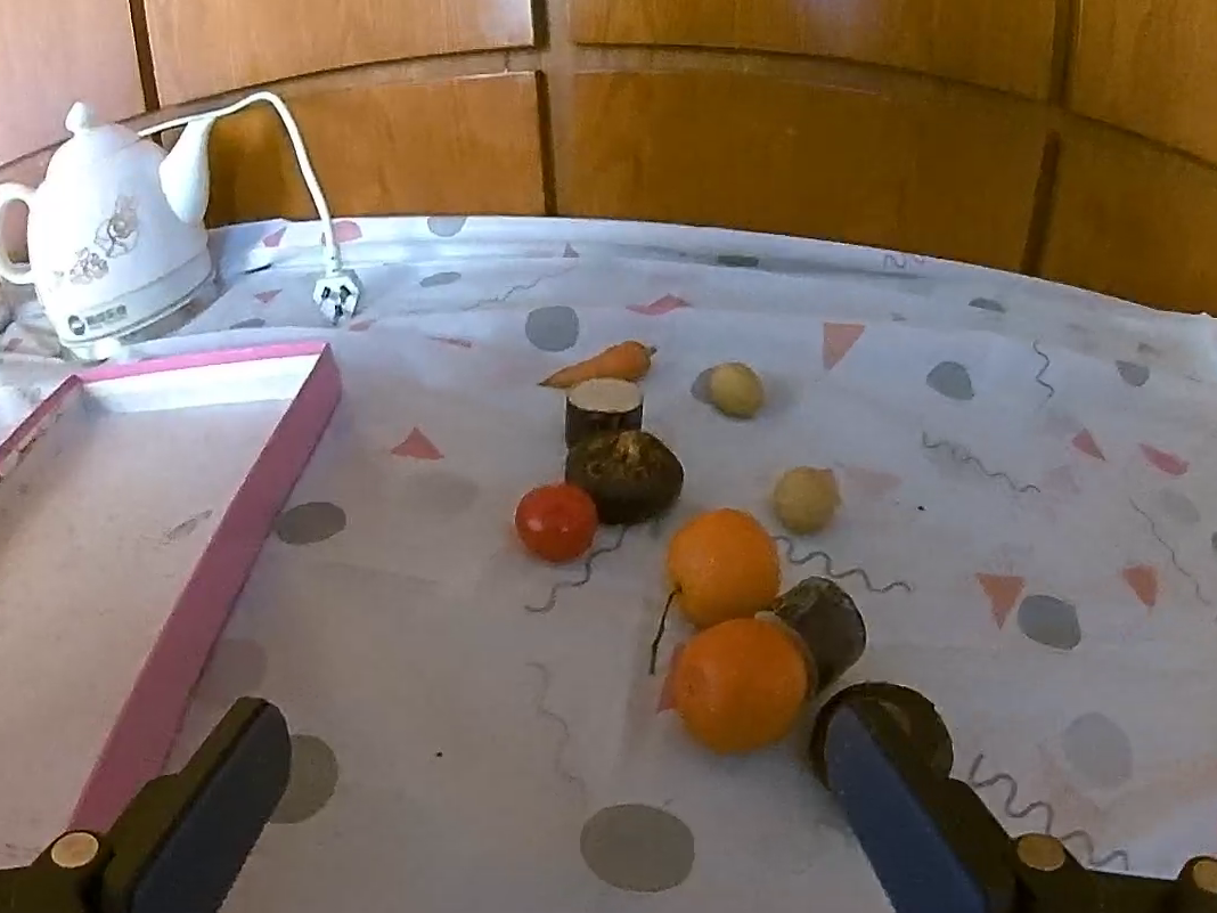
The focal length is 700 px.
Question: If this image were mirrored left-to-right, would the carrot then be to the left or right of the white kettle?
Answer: left

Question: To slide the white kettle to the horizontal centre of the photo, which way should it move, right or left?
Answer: right

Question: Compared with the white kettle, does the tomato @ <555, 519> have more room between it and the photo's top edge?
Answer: yes

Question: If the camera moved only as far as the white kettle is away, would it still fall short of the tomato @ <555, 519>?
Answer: no

